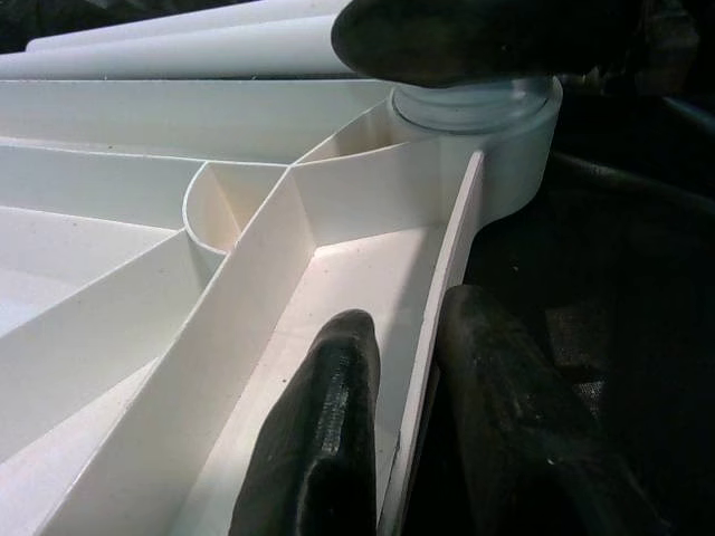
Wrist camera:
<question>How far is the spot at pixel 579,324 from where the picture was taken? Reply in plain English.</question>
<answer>Depth: 0.121 m.</answer>
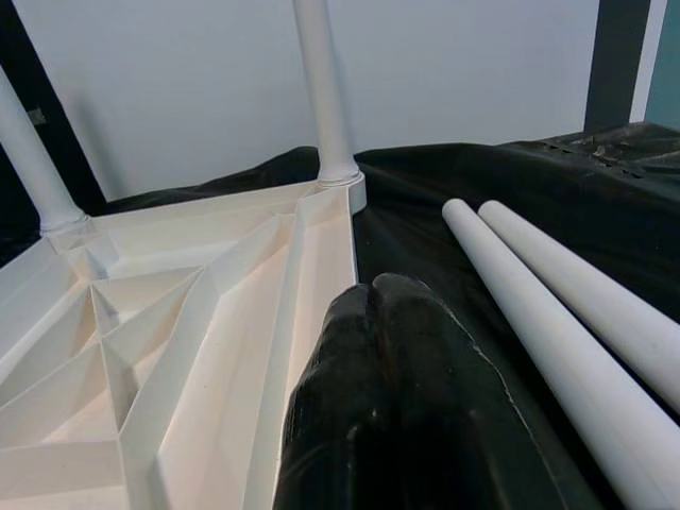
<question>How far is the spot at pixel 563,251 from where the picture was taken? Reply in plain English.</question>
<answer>Depth: 0.265 m.</answer>
